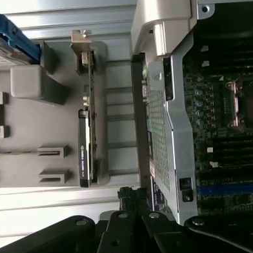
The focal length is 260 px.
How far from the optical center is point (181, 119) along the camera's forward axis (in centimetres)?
21.2

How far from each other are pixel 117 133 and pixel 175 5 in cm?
21.0

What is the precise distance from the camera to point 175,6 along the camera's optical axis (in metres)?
0.200

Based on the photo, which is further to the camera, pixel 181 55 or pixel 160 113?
pixel 160 113

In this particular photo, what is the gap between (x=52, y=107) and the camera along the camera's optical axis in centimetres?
36.1

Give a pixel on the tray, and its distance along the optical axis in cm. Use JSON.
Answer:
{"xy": [24, 134], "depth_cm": 36.1}

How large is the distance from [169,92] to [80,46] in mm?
108

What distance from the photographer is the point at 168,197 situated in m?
0.239

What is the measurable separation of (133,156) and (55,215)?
0.144 meters

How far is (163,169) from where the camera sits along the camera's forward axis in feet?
0.836

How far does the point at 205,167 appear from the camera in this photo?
1.176 ft

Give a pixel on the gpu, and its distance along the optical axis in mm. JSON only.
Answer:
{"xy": [86, 127], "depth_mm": 288}

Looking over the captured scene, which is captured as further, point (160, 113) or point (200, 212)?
point (200, 212)

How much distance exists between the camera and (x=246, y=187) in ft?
1.191

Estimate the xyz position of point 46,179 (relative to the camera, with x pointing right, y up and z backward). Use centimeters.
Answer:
(-10.9, -7.3, -34.6)

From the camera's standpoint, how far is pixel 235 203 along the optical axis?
1.199 feet

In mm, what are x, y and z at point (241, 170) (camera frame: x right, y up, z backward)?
(161, -62, -361)

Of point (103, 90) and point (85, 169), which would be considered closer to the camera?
point (85, 169)

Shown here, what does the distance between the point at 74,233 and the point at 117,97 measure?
0.948 ft
